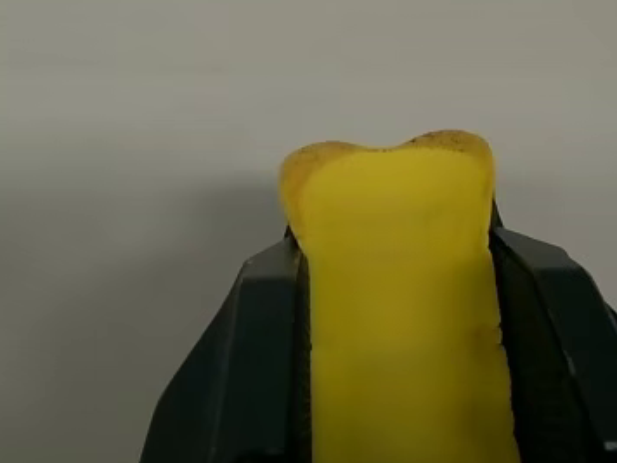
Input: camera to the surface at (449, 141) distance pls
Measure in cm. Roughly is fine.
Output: Around 10 centimetres.
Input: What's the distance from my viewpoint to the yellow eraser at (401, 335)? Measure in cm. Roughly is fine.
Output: Around 8 centimetres.
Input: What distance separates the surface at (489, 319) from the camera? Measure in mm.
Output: Around 84 millimetres.
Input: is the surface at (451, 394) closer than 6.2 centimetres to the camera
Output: No.
